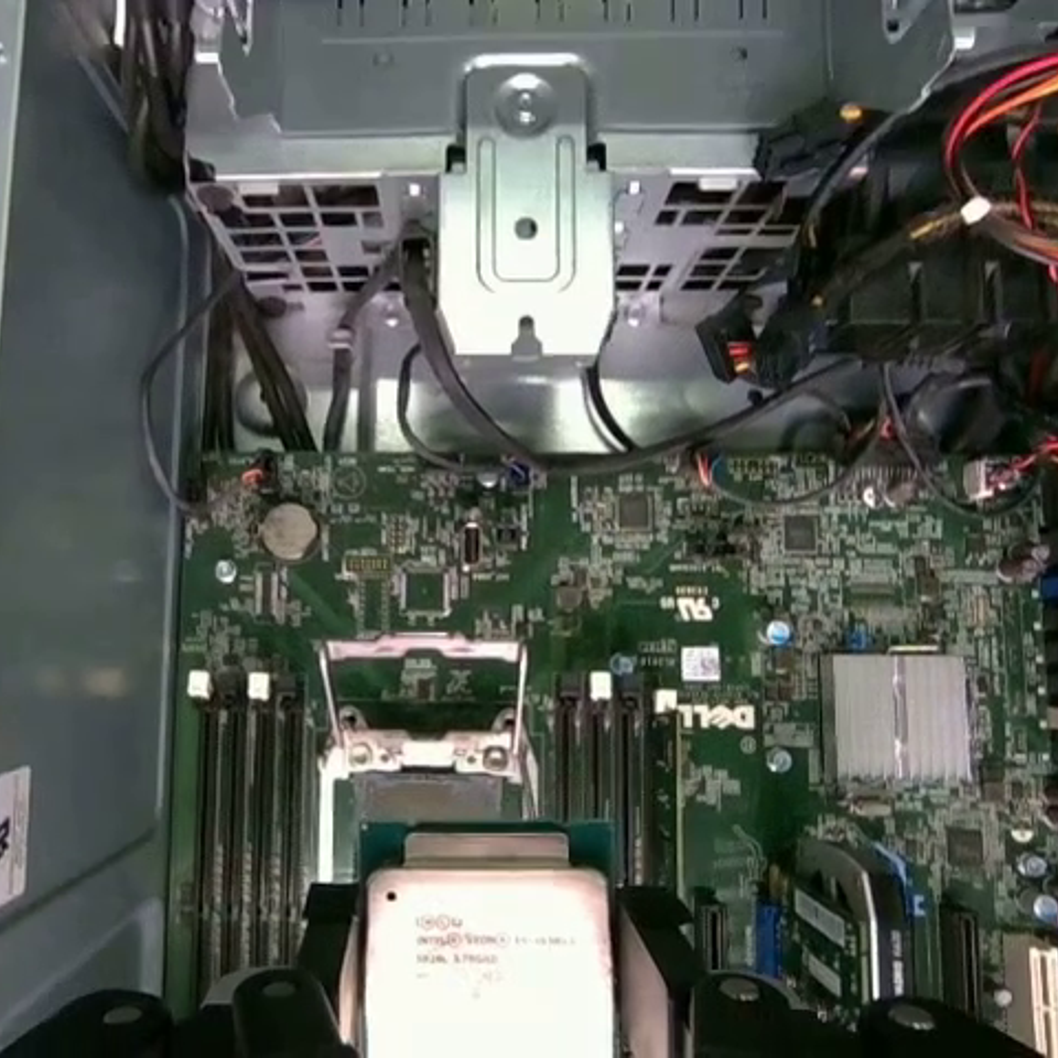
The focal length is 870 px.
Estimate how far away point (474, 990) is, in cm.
14.3
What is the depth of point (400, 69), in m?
0.247
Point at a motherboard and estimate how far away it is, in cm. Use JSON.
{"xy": [792, 693], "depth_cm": 30.0}
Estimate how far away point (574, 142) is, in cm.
24.1
